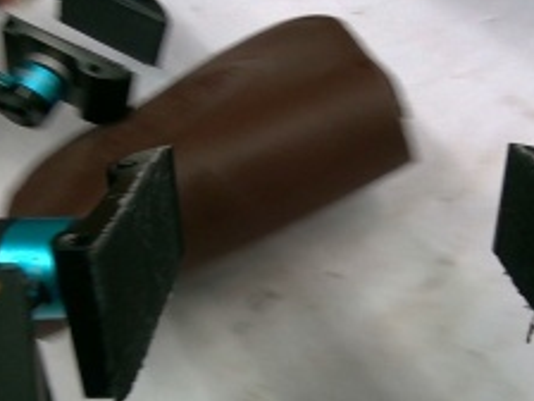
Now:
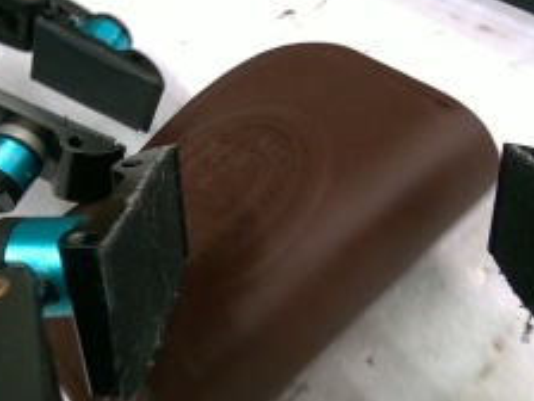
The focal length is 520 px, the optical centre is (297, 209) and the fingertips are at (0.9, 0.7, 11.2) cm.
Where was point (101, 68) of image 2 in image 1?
[115, 8]
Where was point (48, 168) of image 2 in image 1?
[71, 90]
